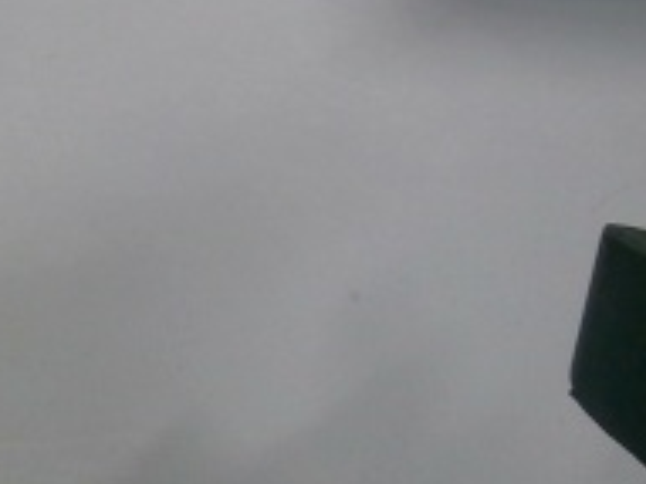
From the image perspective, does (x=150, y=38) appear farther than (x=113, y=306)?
Yes

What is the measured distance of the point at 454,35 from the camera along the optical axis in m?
0.24

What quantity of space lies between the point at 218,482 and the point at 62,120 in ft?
0.35

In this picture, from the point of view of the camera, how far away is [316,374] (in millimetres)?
153

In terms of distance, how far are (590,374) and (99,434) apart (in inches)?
3.42

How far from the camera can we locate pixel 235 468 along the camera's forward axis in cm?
13.7

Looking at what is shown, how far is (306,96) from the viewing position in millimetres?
208

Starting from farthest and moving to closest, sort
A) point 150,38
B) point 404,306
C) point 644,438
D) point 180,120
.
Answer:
point 150,38 → point 180,120 → point 404,306 → point 644,438

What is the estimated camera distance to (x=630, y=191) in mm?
204

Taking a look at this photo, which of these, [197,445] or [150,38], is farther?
[150,38]

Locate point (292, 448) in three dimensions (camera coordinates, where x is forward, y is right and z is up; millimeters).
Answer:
(142, -6, -40)

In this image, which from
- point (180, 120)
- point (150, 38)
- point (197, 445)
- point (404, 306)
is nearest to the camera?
point (197, 445)

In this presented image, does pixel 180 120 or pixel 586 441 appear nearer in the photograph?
pixel 586 441

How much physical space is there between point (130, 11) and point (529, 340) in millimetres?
148

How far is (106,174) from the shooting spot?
178 millimetres

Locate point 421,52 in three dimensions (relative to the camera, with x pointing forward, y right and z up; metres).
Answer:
(0.229, 0.028, 0.056)

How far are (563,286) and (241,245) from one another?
0.244 feet

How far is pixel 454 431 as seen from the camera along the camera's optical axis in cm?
15.0

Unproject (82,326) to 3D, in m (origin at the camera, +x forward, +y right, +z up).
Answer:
(0.150, -0.051, -0.018)

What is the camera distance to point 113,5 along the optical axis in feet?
0.73

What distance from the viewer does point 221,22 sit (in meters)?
0.22

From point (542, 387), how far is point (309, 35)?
0.12 m

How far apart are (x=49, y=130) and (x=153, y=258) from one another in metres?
0.05
